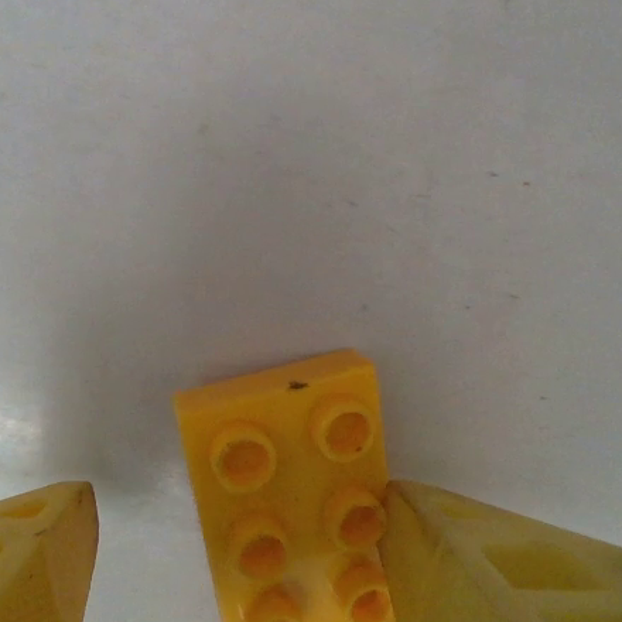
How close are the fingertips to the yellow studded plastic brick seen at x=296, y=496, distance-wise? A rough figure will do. approx 1 centimeter
